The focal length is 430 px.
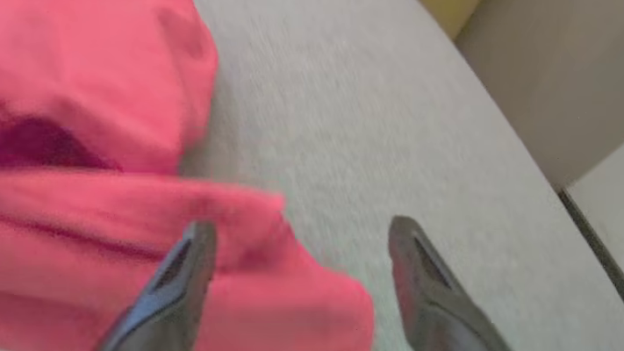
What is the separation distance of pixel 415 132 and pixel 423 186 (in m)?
0.047

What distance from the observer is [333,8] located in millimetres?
360

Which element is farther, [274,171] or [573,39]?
[573,39]

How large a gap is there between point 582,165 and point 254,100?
2.370 ft

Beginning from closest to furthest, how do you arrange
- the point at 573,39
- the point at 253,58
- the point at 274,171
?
the point at 274,171, the point at 253,58, the point at 573,39

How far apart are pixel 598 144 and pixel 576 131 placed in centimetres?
8.0

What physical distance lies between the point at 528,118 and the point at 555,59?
8.8cm

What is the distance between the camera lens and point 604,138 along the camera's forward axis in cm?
71.9

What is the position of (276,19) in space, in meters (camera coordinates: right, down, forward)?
(-0.026, -0.112, 0.318)

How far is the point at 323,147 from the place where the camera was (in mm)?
249

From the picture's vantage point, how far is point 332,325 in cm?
17.3

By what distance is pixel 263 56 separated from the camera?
0.931 ft

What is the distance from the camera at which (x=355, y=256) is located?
20.9 cm

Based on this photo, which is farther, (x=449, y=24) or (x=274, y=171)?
(x=449, y=24)

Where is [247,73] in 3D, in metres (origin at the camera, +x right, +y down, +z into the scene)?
(-0.039, -0.062, 0.268)

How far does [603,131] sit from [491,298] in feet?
2.022

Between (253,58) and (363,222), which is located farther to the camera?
(253,58)

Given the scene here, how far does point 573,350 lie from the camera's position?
0.225 m

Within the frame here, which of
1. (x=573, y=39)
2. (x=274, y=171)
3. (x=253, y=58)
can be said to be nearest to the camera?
(x=274, y=171)

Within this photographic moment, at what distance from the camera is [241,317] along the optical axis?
6.17 inches

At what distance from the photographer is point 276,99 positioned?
0.261m

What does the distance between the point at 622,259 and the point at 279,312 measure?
79.6 cm

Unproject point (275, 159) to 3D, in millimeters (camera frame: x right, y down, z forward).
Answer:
(-20, -8, 231)
